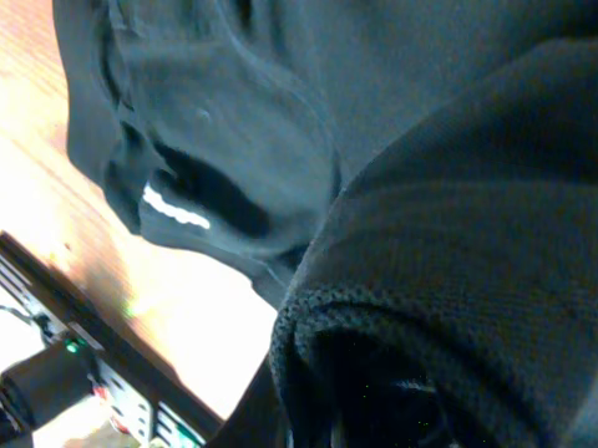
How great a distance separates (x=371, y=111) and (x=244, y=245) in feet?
0.338

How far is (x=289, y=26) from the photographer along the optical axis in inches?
6.61

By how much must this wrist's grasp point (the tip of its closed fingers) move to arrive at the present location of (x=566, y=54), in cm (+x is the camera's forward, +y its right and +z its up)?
(1.8, 7.5, 8.3)

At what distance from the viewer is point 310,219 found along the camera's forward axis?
0.670 ft

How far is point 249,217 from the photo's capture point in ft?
0.729

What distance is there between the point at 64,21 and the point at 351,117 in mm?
219

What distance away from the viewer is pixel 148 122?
234 millimetres

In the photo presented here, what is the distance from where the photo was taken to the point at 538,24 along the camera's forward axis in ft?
0.415

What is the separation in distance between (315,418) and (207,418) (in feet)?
1.033

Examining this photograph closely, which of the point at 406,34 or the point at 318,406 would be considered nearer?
the point at 318,406

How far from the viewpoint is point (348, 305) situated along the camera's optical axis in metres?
0.065

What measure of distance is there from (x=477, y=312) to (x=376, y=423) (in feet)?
0.073

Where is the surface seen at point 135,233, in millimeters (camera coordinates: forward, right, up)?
(256, -103, -6)

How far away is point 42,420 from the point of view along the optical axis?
1.147 ft

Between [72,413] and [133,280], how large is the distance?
6.20 inches

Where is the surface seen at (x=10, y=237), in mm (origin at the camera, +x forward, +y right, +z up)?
(473, -336, -15)

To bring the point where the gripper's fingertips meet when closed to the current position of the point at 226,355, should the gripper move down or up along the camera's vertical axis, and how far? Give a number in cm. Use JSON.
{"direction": "down", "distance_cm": 6.5}

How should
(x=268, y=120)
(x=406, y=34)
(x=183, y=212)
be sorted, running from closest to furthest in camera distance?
1. (x=406, y=34)
2. (x=268, y=120)
3. (x=183, y=212)

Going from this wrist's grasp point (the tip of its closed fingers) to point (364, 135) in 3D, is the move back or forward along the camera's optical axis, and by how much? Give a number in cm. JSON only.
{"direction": "forward", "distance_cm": 7.1}

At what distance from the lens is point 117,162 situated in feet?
0.841

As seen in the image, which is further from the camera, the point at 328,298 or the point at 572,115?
the point at 572,115

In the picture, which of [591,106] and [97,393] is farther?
[97,393]

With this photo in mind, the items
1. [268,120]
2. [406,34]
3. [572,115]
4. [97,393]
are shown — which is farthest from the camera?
[97,393]

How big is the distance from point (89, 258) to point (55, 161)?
93 mm

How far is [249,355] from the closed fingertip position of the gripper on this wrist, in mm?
209

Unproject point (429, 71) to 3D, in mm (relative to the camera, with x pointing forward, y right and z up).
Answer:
(146, 47, 56)

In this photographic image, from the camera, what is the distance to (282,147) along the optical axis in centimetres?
19.5
